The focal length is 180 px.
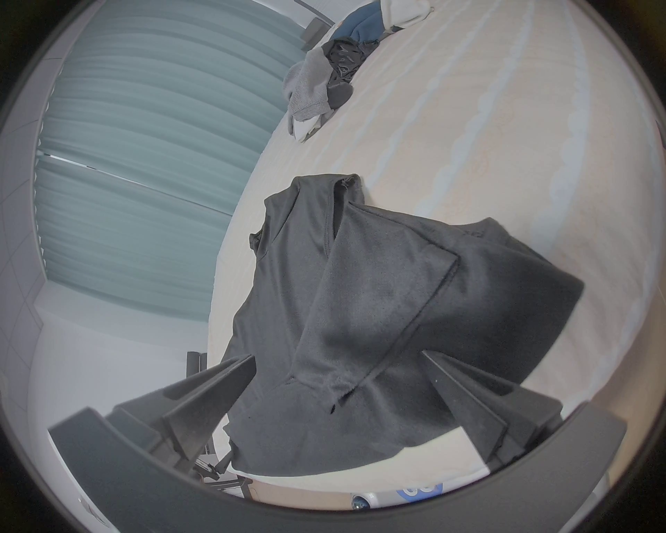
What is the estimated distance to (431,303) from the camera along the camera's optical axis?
0.093m

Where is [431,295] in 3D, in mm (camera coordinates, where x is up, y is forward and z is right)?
(-16, 93, 56)

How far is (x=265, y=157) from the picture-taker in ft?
2.700

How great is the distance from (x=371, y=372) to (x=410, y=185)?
0.145 metres

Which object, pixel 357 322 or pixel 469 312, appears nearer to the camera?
pixel 469 312

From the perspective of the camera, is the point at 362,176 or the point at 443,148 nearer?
the point at 443,148

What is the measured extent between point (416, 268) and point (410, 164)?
10.0 centimetres

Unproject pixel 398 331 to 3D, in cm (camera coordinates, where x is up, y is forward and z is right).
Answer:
(-3.9, 10.1, 4.0)

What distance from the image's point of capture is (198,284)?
1.808 m

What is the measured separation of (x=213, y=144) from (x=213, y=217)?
2.100 feet

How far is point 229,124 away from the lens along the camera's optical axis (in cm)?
104.0

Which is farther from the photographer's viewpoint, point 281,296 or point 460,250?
point 281,296

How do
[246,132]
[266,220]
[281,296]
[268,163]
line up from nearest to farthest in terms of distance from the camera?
1. [281,296]
2. [266,220]
3. [268,163]
4. [246,132]

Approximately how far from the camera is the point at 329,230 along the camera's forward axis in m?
0.181

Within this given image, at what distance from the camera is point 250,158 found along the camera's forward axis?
4.147ft

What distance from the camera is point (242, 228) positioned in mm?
681

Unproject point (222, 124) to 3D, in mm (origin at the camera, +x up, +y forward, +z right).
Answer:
(1098, 1015, -850)

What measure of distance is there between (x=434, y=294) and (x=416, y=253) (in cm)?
2.7

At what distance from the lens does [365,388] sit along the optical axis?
10.8 cm

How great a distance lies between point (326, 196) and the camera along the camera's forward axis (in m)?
0.199

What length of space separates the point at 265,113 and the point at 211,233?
1172 mm

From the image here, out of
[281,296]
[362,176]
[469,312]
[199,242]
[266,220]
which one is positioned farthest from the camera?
[199,242]

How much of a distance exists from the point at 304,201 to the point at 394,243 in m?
0.183
